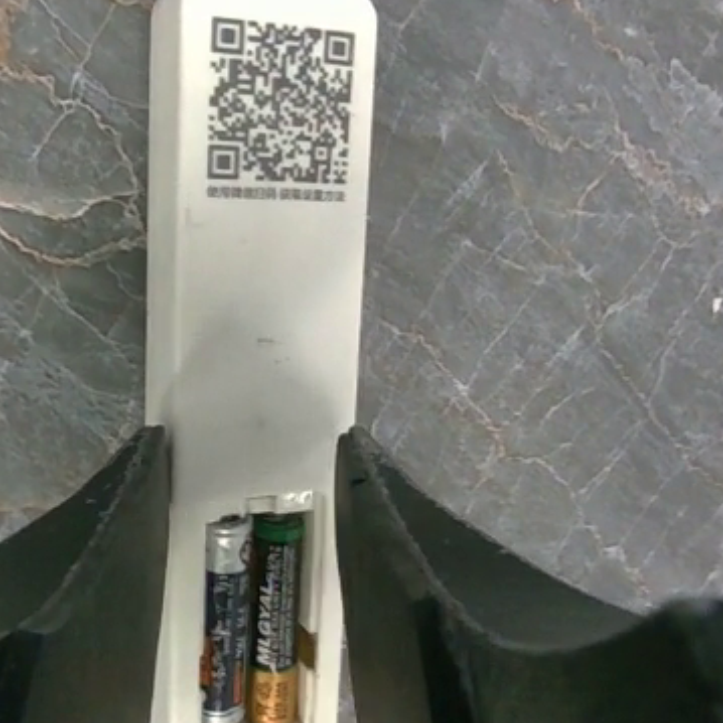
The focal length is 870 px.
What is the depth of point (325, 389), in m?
0.157
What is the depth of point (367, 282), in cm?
17.9
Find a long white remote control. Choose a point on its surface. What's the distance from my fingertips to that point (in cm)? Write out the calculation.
Where the fingertips would meet: pixel (252, 443), depth ≈ 15.0 cm
Long white remote control: pixel (262, 41), depth ≈ 14.0 cm
Forward = object depth − fingertip depth = 14.0 − 15.0 = -1.0 cm
Right of the fingertips ≈ 0.2 cm
Down from the fingertips ≈ -6.6 cm
Straight-line distance = √(forward² + right² + down²) = √((-1.0)² + 0.2² + (-6.6)²) = 6.7 cm
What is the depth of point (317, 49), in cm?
14.4
